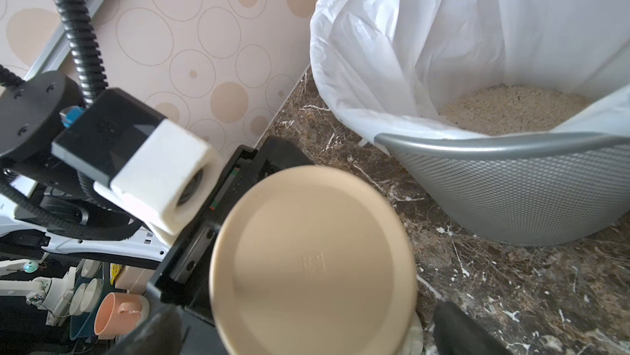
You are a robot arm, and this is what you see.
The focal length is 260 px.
Is the marble less than 70 centimeters away from the gripper tips or not? Reply YES or NO.
Answer:
YES
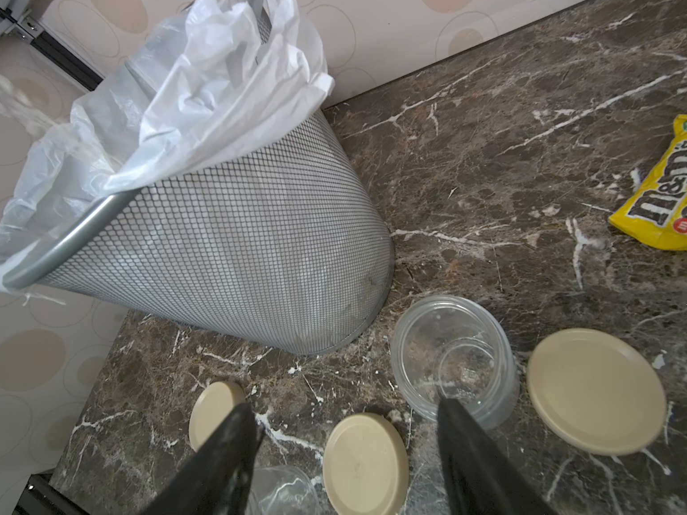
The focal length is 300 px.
Is the beige lid seen at x=364, y=451 less than 40 centimeters away from the gripper tips or not? Reply YES or NO.
Answer:
YES
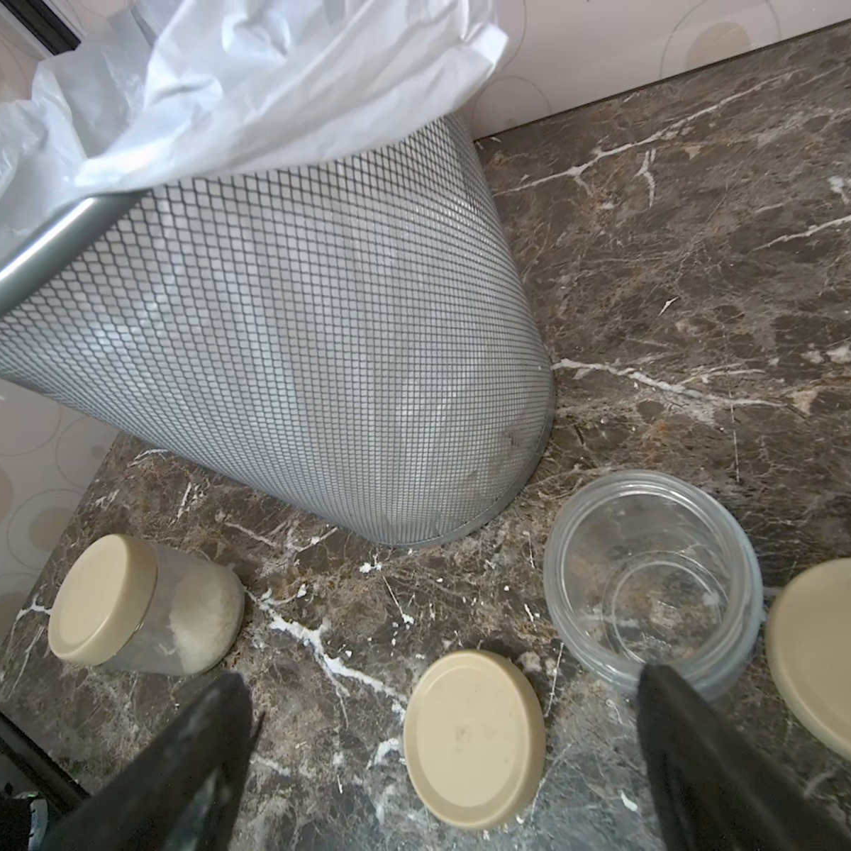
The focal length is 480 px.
Is the jar seen at x=146, y=610 less than 20 centimeters away from the gripper tips or not? Reply YES or NO.
Answer:
NO
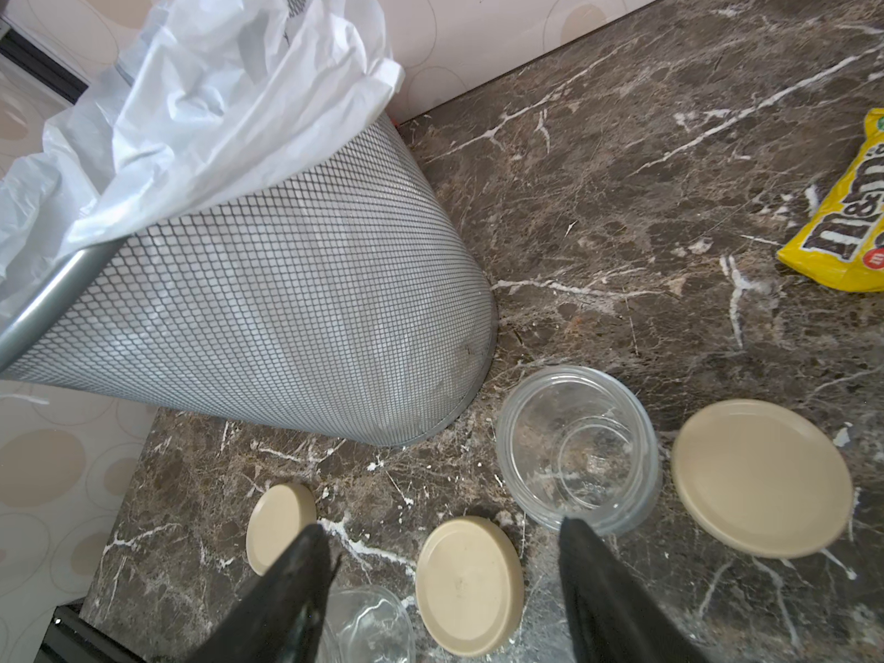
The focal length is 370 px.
Is the beige lid seen at x=761, y=471 less than 14 centimeters away from the gripper tips or not? Reply YES or NO.
Answer:
NO
